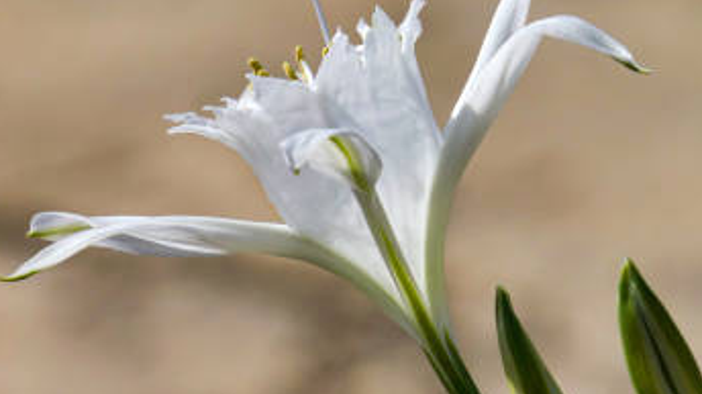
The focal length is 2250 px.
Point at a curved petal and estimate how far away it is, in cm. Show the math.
Position in the image: (190, 241)
Edge pixels: (31, 225), (398, 299)
Apparent span = sqrt((398 - 31)^2 + (299 - 225)^2) = 374 px
Physical span ≈ 5.8 cm
Distance from the camera = focal length * physical span / apparent span = 2250 * 5.8 / 374 = 34.9 cm
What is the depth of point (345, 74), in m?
0.338
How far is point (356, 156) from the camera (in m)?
0.328
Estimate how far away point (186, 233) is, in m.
0.345
